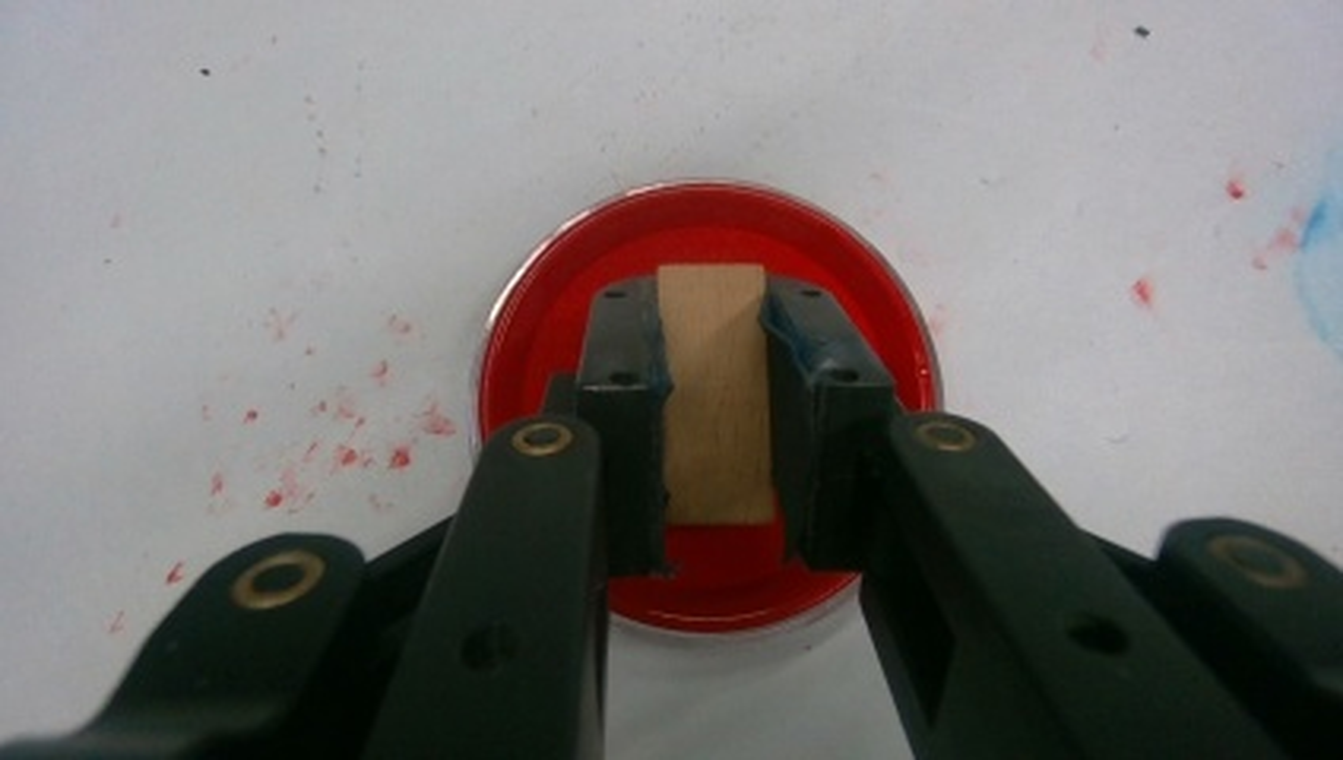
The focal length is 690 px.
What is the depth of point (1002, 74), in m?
0.139
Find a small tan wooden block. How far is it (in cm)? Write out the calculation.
Position in the image: (714, 460)
Endpoints: (711, 266), (719, 525)
Size in pixels = sqrt((719 - 711)^2 + (525 - 266)^2) = 259 px
Physical size ≈ 3.8 cm
Distance from the camera = focal length * physical size / size in pixels = 690 * 3.8 / 259 = 10.1 cm
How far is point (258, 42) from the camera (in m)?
0.145
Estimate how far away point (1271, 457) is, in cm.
12.4
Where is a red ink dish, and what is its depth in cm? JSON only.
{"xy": [698, 223], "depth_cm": 12.2}
